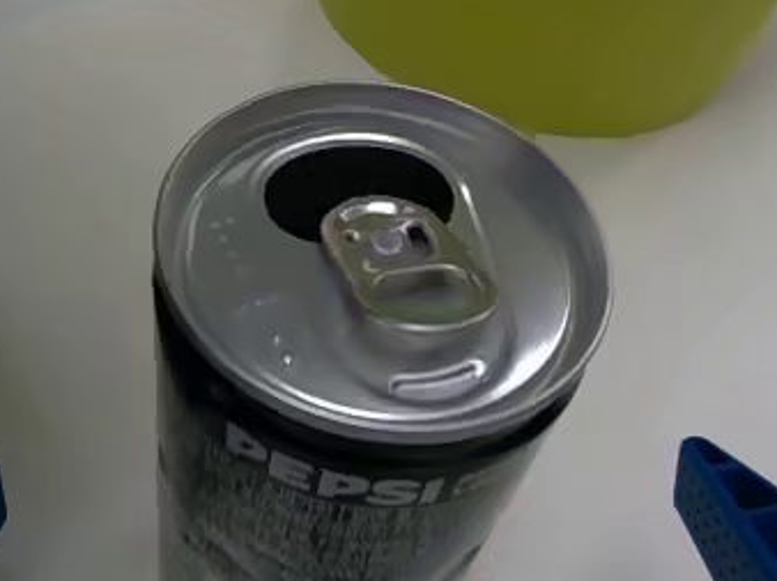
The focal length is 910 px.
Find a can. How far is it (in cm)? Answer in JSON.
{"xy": [378, 398], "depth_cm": 9.0}
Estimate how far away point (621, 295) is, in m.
0.24
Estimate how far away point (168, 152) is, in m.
0.25
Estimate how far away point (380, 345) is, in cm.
9.4
